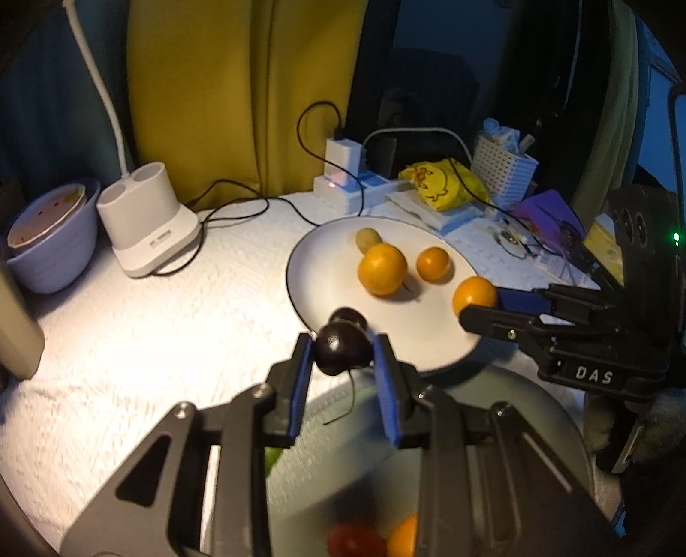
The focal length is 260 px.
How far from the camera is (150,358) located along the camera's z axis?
0.508 ft

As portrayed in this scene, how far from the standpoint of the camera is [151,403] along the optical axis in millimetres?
131

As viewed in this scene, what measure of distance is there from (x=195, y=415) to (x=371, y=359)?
0.256 ft

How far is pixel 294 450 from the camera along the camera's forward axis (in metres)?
0.13

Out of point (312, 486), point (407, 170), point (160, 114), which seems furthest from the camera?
point (407, 170)

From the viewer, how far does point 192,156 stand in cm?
24.9

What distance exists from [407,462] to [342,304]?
13.3 cm

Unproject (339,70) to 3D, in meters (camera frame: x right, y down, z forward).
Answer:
(-0.003, -0.237, 0.232)

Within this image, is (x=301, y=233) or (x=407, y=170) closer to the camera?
(x=301, y=233)

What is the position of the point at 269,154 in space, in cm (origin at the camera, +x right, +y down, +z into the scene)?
(-9.2, -15.6, 30.1)

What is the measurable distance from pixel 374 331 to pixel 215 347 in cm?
12.4

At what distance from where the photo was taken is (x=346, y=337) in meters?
0.11

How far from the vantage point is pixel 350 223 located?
0.872 feet

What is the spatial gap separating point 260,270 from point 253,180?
0.505 feet

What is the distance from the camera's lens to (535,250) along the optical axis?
1.063 ft

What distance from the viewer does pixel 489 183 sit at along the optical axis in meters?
0.40

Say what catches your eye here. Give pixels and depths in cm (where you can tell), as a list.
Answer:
- white plate (433, 343): 19.8 cm
- dark cherry (342, 347): 11.1 cm
- orange fruit (405, 538)
- red tomato (354, 540)
- dark round tray (554, 421)

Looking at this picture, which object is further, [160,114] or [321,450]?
[160,114]
